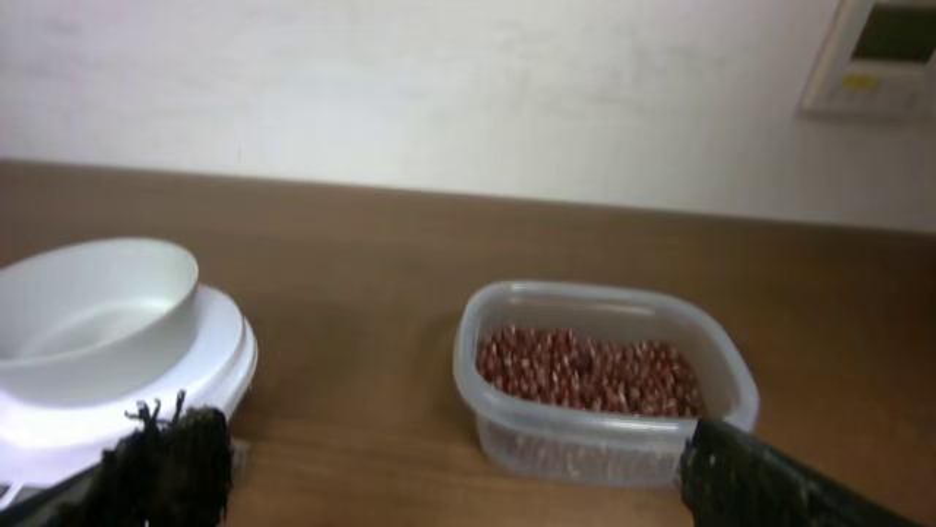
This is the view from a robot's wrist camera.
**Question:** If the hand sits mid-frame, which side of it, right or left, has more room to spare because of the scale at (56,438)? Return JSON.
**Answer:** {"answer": "right"}

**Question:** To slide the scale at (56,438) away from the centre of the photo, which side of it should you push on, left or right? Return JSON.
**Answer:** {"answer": "right"}

